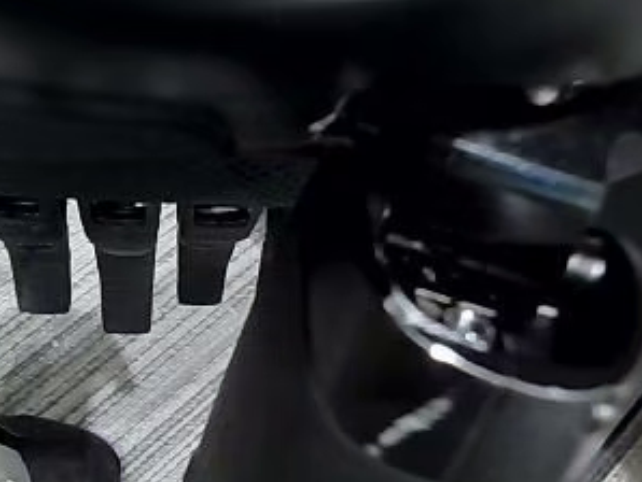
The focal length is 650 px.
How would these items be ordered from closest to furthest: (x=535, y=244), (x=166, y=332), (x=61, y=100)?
(x=61, y=100)
(x=535, y=244)
(x=166, y=332)

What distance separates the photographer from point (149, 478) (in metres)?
0.597

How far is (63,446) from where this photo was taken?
1.749 feet

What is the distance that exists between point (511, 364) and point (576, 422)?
0.039ft

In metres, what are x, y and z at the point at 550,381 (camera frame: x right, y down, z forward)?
(0.025, 0.016, 0.077)

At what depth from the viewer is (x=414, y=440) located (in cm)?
7.7

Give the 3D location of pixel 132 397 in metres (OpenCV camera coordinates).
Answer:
(-0.181, 0.150, 0.601)

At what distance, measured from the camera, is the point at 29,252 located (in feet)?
0.419

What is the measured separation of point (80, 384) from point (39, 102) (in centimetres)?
57.6

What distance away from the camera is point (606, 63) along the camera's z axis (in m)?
0.071

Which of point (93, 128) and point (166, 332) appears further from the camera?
point (166, 332)

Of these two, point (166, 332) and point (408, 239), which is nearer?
point (408, 239)

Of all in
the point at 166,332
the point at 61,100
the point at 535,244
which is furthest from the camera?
the point at 166,332

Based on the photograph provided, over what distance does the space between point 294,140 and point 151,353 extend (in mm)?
581

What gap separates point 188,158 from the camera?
7.4cm

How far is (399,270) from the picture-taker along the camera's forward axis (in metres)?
0.075

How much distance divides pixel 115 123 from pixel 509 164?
42 millimetres

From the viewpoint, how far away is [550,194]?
78 millimetres

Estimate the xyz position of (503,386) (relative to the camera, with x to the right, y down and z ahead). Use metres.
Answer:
(0.020, 0.016, 0.075)

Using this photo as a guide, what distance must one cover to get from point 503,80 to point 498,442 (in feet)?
0.130

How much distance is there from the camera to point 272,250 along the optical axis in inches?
3.25
